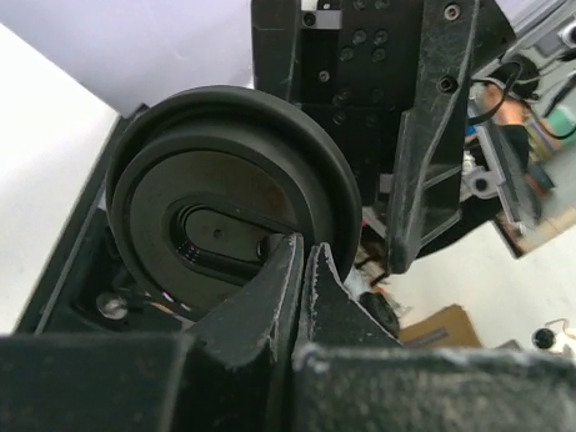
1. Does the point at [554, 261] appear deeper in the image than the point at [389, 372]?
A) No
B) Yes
B
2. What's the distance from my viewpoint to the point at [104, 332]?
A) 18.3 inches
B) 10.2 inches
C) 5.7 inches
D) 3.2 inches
A
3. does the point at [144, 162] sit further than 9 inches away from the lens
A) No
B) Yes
A
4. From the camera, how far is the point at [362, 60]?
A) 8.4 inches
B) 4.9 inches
A
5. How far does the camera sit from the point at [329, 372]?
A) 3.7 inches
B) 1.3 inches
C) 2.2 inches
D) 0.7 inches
B
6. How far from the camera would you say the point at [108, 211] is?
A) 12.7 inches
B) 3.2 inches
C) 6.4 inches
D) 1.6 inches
C
